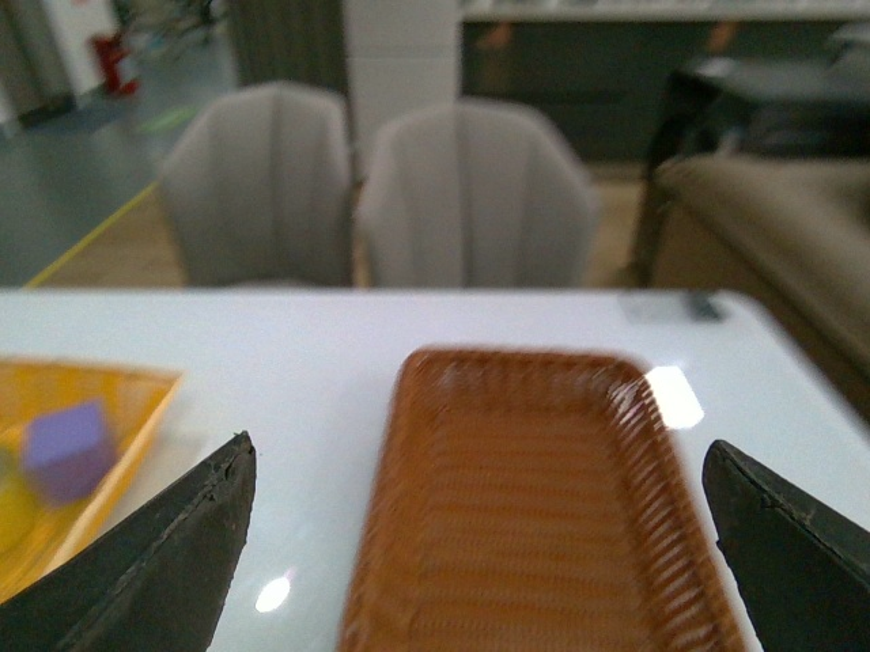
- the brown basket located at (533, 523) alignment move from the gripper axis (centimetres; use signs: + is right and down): 7, 29
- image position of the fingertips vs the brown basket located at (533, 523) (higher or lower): higher
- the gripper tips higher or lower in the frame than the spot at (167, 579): higher
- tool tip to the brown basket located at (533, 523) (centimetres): 37
